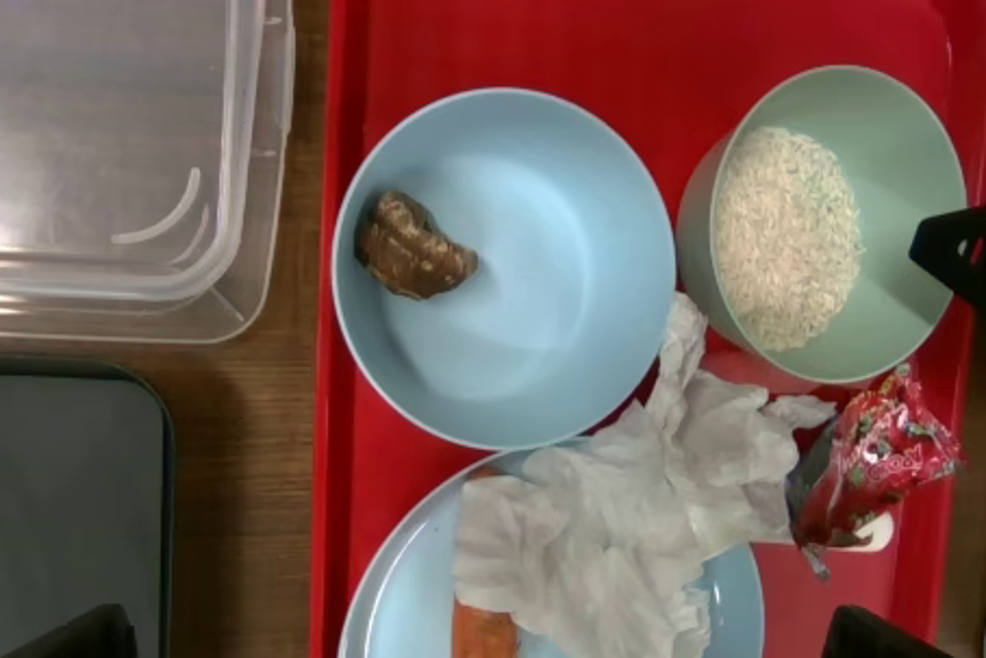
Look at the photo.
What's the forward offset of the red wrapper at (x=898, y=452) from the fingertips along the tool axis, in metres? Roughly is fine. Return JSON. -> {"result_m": 0.22}
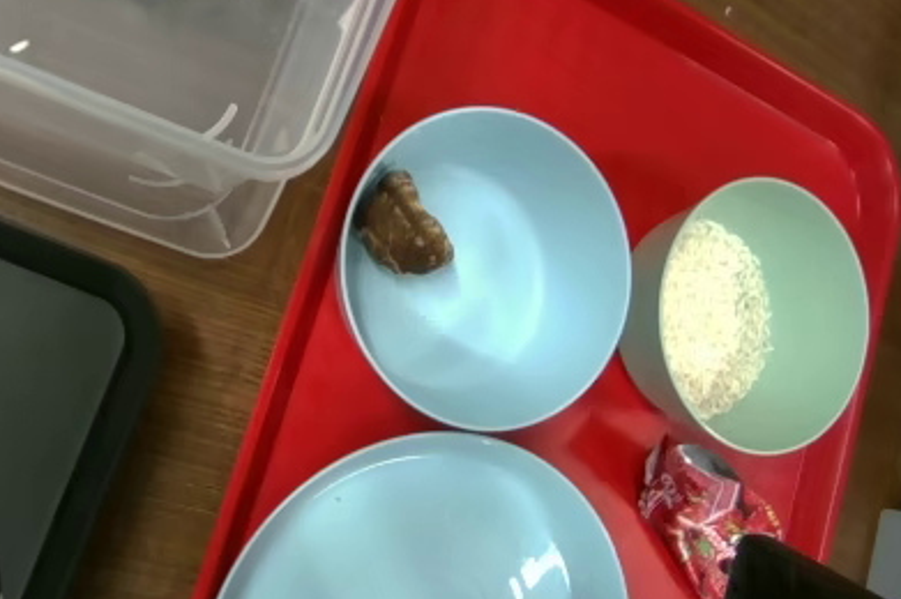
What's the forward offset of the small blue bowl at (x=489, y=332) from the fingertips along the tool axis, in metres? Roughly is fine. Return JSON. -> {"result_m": 0.21}
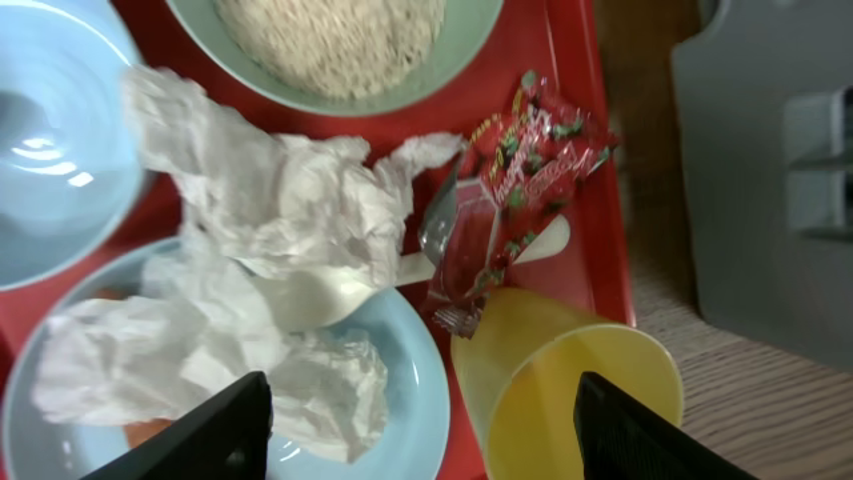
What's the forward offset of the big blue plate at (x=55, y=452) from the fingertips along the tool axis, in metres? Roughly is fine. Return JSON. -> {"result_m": 0.06}
